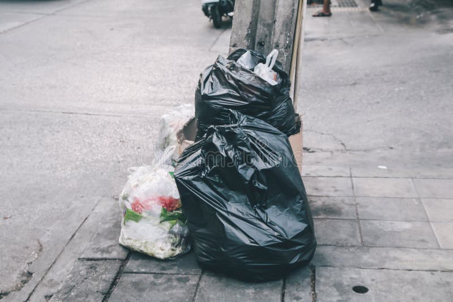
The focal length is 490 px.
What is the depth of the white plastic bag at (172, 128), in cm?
375.4
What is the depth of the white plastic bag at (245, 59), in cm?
323.6
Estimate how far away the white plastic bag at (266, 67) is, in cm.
313.5
